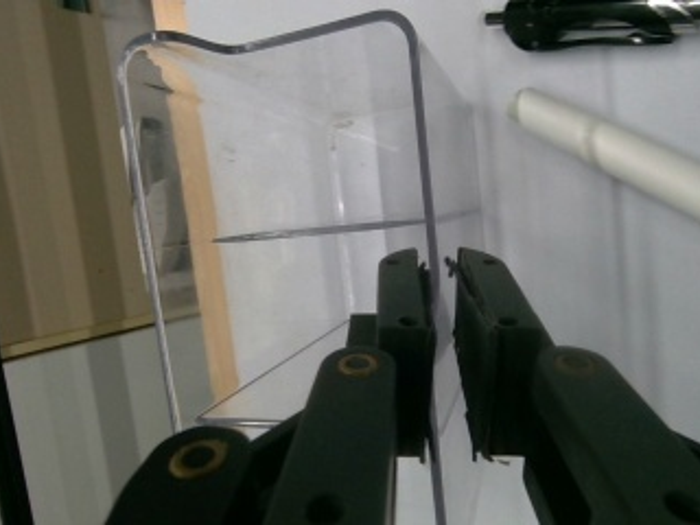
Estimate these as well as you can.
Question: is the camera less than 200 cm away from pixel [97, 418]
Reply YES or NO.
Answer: YES.

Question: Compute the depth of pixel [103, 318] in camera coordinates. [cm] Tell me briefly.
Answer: The distance from the camera to pixel [103, 318] is 125.4 cm.

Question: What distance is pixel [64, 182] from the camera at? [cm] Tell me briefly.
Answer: Measured from the camera, pixel [64, 182] is 121.7 cm away.

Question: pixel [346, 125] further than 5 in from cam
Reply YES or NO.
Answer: YES.

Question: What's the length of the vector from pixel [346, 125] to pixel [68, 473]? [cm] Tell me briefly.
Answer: Measured point to point, pixel [346, 125] and pixel [68, 473] are 129.1 cm apart.

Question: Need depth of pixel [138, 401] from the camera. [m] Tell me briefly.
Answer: In camera coordinates, pixel [138, 401] has a depth of 1.279 m.

